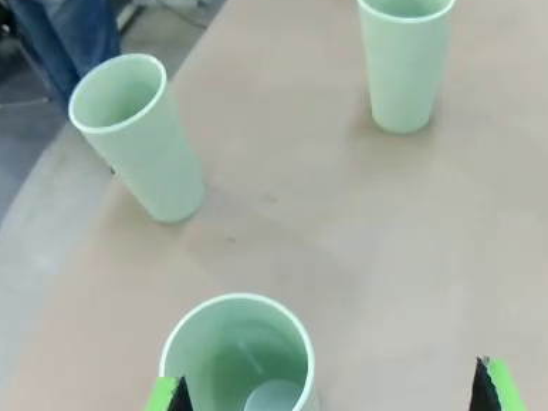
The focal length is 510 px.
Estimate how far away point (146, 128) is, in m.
0.40
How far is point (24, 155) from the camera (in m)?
1.97
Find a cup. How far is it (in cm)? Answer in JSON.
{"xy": [142, 161], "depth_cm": 42.9}
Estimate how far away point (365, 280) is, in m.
0.47
